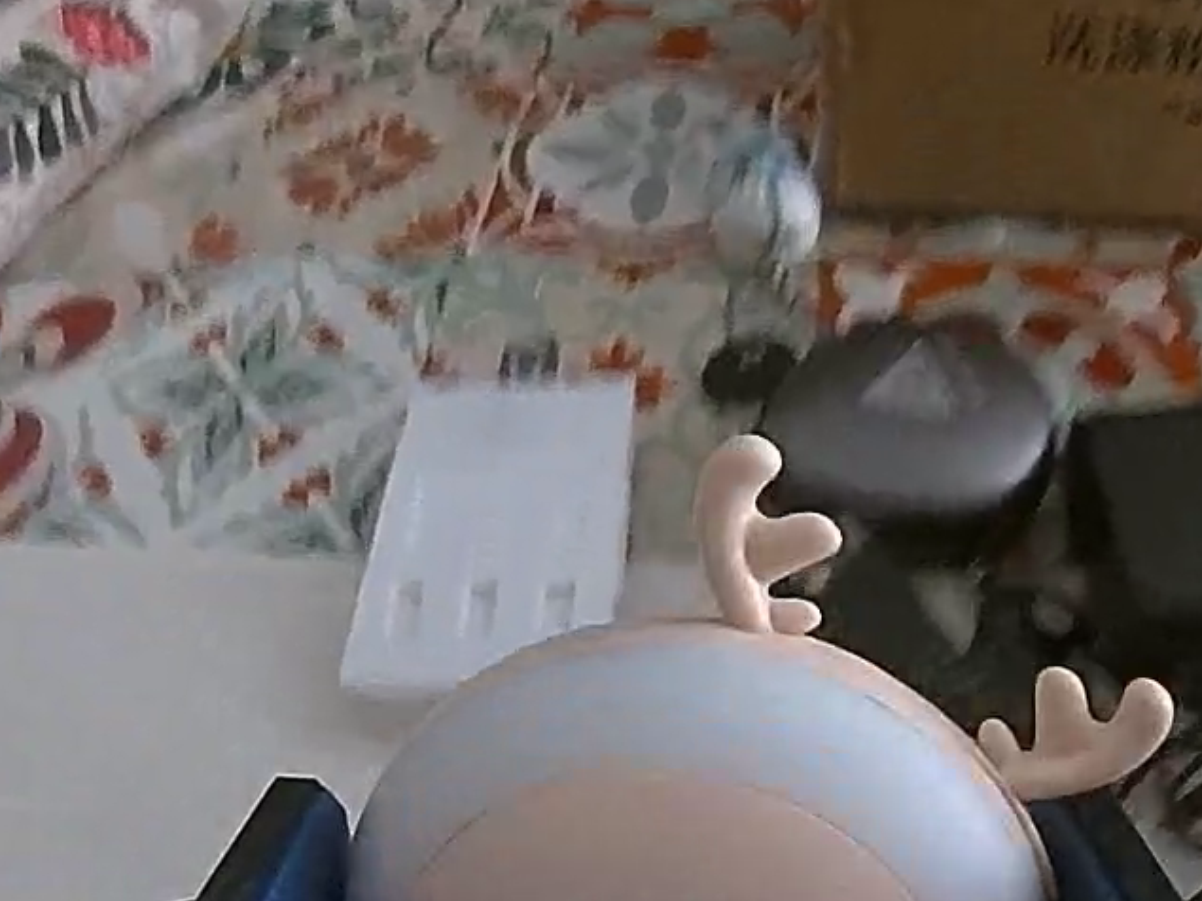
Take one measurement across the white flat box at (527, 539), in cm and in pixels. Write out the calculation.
Actual span ≈ 4.9 cm
Edges: (373, 532), (628, 545)
Span in the image = √((628 - 373)² + (545 - 532)²) = 255 px
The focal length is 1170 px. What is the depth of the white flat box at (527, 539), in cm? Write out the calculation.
Depth = focal length · actual span / span in the image = 1170 · 4.9 / 255 = 22.5 cm
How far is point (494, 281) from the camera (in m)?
0.29
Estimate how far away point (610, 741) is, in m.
0.09
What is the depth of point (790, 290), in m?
0.28
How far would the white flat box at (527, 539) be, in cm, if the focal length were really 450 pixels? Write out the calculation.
Depth = focal length · actual span / span in the image = 450 · 4.9 / 255 = 8.6 cm
